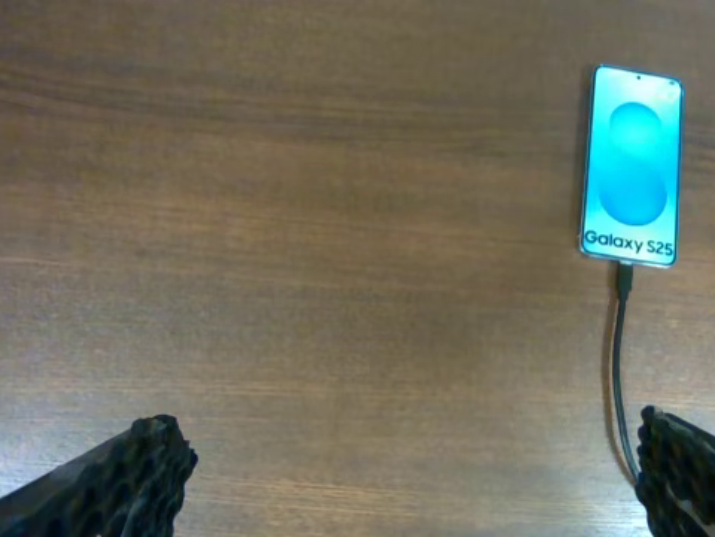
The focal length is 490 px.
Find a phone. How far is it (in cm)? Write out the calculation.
Location: (633, 151)
Endpoints: (587, 162), (679, 169)
Apparent size = √((679 − 587)² + (169 − 162)²) = 92 px
Physical size ≈ 6.9 cm
Distance = focal length × physical size ÷ apparent size = 490 × 6.9 ÷ 92 = 36.8 cm
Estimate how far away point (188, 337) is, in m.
0.30
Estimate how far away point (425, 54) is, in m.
0.35
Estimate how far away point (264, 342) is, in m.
0.30
